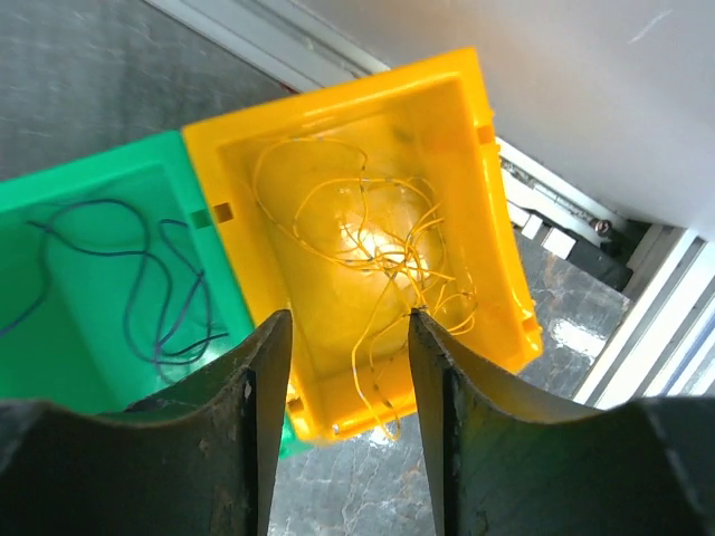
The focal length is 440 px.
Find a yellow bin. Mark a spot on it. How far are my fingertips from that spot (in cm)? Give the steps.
Where the fingertips would meet: pixel (348, 322), depth ~ 14.9 cm
Yellow bin: pixel (355, 198), depth ~ 25.0 cm
Ahead = object depth - fingertip depth = 25.0 - 14.9 = 10.1 cm
Right of the fingertips ~ 0.2 cm
Down from the fingertips ~ -5.8 cm
Distance = sqrt(ahead**2 + right**2 + down**2) = sqrt(10.1**2 + 0.2**2 + (-5.8)**2) = 11.6 cm
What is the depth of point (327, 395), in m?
0.253
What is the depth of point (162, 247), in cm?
24.4
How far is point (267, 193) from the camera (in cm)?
24.3
